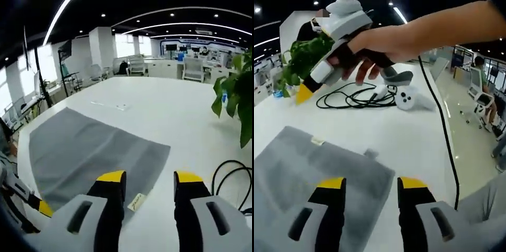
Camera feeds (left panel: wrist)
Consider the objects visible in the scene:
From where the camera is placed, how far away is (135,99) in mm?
561

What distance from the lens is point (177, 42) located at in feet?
16.43

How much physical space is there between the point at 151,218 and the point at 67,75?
223.0 centimetres

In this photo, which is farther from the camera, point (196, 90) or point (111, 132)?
point (196, 90)

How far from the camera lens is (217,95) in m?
0.26

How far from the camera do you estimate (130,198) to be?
0.19 m

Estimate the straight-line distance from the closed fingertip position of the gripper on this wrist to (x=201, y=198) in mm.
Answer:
78

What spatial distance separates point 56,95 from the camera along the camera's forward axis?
2.08m

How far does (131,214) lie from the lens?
0.16 meters

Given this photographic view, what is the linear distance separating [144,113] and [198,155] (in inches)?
10.22

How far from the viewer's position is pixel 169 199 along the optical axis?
165 millimetres

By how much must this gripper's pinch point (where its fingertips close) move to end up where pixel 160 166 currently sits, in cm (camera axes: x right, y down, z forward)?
(4.1, 4.0, 10.6)

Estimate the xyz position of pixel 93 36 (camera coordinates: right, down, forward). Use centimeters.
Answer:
(-156.5, -365.2, 339.8)

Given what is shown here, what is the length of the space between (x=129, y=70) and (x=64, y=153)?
280.9 centimetres

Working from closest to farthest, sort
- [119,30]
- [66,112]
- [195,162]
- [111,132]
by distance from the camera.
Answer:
[195,162], [111,132], [66,112], [119,30]

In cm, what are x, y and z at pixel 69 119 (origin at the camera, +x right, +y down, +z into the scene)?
(-30.2, -3.2, 53.0)

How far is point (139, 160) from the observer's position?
25.9 centimetres

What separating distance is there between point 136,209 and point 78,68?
516.3 centimetres

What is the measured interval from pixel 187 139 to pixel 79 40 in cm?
560.2

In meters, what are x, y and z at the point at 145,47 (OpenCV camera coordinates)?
(1.032, -5.033, 5.782)

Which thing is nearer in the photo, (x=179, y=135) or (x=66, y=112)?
(x=179, y=135)

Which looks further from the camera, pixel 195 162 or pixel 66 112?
pixel 66 112

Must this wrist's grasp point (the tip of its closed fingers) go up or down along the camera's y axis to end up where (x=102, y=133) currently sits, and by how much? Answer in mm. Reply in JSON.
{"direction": "up", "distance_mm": 27}

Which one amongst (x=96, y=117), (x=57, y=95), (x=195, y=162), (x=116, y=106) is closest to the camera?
(x=195, y=162)

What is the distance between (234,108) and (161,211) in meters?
0.27

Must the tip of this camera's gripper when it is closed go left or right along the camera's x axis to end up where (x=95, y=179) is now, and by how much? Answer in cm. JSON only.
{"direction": "left", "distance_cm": 11.1}

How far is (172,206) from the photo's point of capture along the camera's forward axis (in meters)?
0.15
